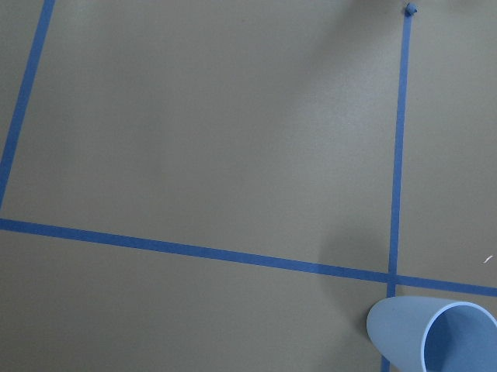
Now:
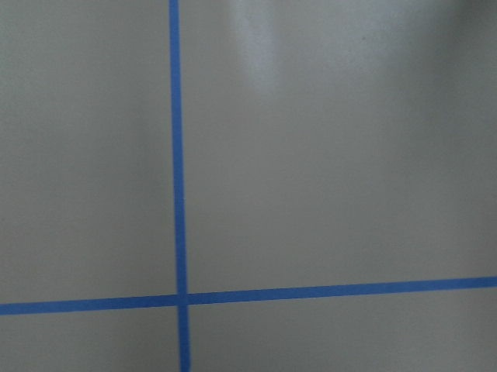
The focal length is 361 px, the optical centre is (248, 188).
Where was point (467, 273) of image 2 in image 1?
[282, 254]
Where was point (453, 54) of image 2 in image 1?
[320, 56]
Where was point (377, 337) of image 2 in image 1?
[182, 296]
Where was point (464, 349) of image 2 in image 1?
[262, 323]
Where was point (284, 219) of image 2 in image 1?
[119, 168]
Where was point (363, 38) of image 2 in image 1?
[241, 21]
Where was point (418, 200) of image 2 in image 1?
[254, 178]
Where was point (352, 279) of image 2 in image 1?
[172, 237]
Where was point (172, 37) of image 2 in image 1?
out of view
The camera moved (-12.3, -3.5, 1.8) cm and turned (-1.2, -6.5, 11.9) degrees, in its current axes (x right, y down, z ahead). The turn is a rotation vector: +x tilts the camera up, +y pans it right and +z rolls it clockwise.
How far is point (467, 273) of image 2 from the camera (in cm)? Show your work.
Match in image 1: (282, 254)
Lens distortion: small
With the camera's turn undone = (282, 254) rotated by (1.2, 6.5, -11.9) degrees = (336, 235)
Shift in x = 336 - 467 = -131 px
Pixels from centre = 336 - 248 = 88 px
Depth = (focal length * move right - pixels from centre * move ahead) / shift = (361 * (-12.3) - 88 * 1.8) / (-131) = (-4440.3 - 158.4) / (-131) = -4598.7 / (-131) = 35.1 cm
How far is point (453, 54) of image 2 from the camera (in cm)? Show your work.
Match in image 1: (320, 56)
Lens distortion: small
With the camera's turn undone = (320, 56) rotated by (1.2, 6.5, -11.9) degrees = (333, 27)
Shift in x = 333 - 453 = -120 px
Pixels from centre = 333 - 248 = 85 px
Depth = (focal length * move right - pixels from centre * move ahead) / shift = (361 * (-12.3) - 85 * 1.8) / (-120) = (-4440.3 - 153) / (-120) = -4593.3 / (-120) = 38.3 cm
